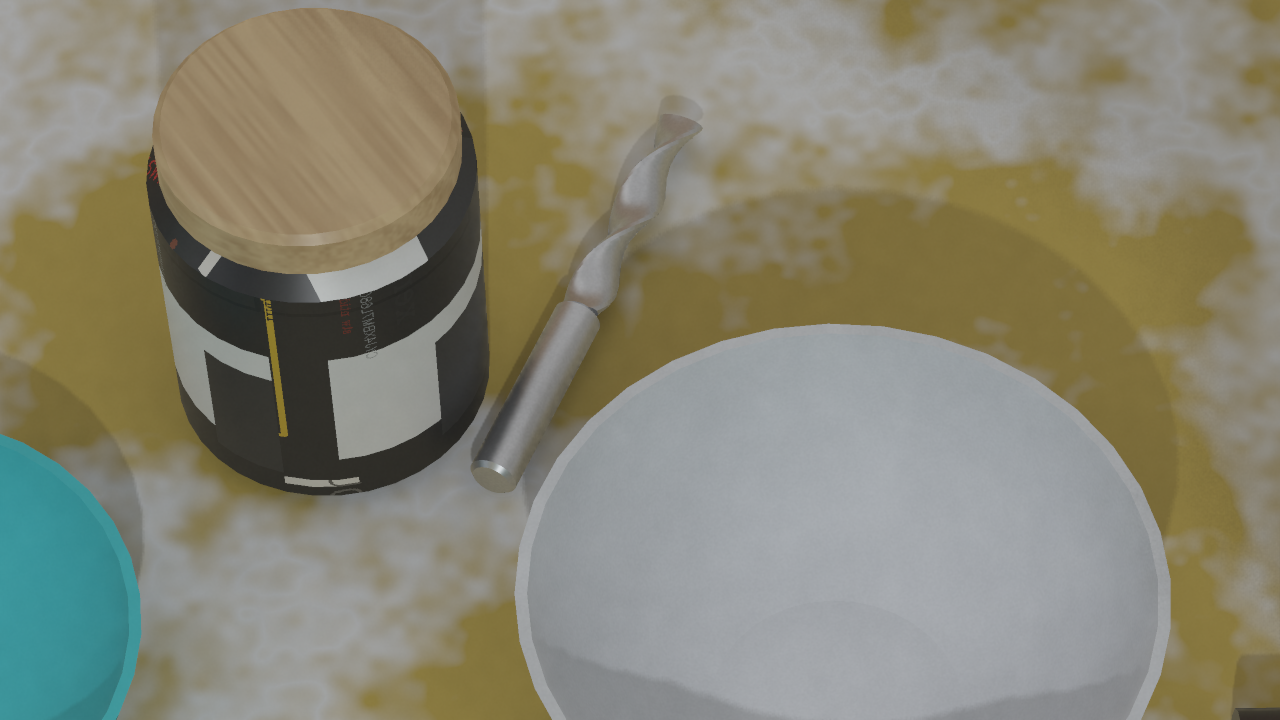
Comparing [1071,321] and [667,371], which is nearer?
[667,371]

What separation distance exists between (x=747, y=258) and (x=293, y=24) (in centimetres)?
15.7

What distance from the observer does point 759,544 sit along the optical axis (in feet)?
3.649

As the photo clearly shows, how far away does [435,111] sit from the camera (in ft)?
3.514

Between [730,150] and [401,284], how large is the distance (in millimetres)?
162

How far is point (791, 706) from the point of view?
109.2 centimetres

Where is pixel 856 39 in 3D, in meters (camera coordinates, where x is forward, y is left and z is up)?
(1.225, -0.060, 0.089)

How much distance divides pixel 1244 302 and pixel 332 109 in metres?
0.259

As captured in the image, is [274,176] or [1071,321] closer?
[274,176]

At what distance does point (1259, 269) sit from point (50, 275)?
0.324 meters

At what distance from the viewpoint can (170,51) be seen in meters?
1.225

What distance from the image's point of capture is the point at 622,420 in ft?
3.550

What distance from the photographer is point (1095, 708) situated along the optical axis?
3.481ft

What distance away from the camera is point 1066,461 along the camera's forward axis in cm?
108.3

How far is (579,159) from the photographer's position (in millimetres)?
1201

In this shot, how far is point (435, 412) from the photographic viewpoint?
3.670 ft

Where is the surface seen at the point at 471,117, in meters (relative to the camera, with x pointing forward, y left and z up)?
(1.210, 0.046, 0.067)

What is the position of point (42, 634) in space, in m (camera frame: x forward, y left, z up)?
(1.103, 0.150, -0.069)

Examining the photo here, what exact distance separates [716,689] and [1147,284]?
0.570 ft

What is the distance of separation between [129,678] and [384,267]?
117 mm
